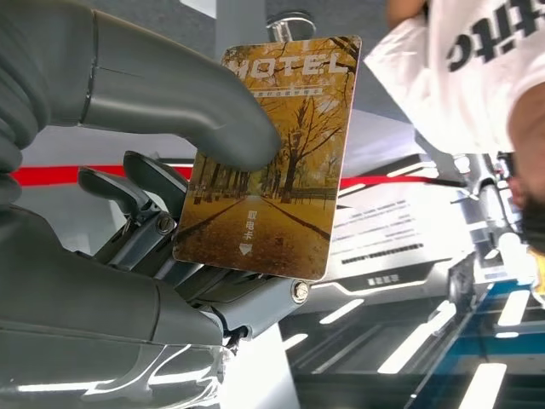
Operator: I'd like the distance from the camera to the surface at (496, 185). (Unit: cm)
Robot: 165 centimetres.
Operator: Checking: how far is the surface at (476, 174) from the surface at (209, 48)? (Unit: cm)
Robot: 150 centimetres.
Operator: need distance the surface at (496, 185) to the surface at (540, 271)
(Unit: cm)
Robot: 48 centimetres.
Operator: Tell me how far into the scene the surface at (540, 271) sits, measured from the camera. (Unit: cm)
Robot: 173 centimetres.
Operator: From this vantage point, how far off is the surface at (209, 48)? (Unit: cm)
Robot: 204 centimetres.
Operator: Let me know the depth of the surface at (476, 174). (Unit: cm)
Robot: 173 centimetres.
